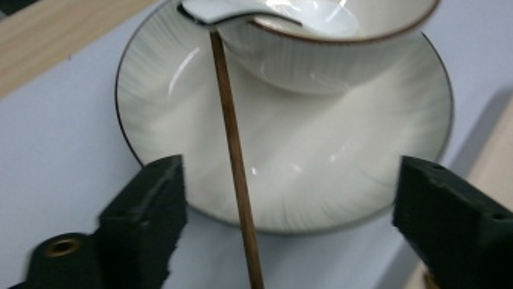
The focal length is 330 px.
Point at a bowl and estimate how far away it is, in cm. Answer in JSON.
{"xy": [361, 11], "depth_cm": 19.5}
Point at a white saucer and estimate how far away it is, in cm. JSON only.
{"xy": [325, 145], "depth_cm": 18.9}
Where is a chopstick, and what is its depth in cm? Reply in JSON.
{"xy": [244, 209], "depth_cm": 15.3}
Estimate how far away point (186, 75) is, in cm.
20.5
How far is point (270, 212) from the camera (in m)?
0.157
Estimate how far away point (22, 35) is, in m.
0.259
